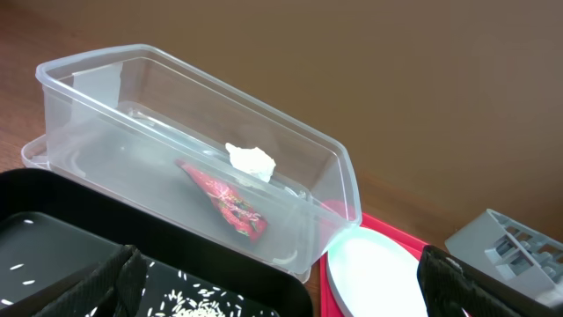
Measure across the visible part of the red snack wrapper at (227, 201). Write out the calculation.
Real span ≈ 9.8 cm
Edge pixels: (190, 164), (261, 235)
Span in the image = sqrt((261 - 190)^2 + (235 - 164)^2) = 100 px
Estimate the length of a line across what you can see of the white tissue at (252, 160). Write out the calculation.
Real span ≈ 6.8 cm
Edge pixels: (226, 148), (273, 170)
Span in the image = sqrt((273 - 226)^2 + (170 - 148)^2) = 52 px
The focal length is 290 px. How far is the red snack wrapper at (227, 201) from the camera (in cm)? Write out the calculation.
Distance from the camera = focal length * real span / span in the image = 290 * 9.8 / 100 = 28.4 cm
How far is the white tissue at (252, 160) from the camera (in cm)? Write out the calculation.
Distance from the camera = focal length * real span / span in the image = 290 * 6.8 / 52 = 37.9 cm
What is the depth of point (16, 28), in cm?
46.7
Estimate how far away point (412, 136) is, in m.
0.616
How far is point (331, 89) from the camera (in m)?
0.579
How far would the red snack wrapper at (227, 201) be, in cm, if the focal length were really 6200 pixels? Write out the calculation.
Distance from the camera = focal length * real span / span in the image = 6200 * 9.8 / 100 = 607.6 cm
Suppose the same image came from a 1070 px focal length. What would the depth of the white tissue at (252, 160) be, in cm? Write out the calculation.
Distance from the camera = focal length * real span / span in the image = 1070 * 6.8 / 52 = 139.9 cm
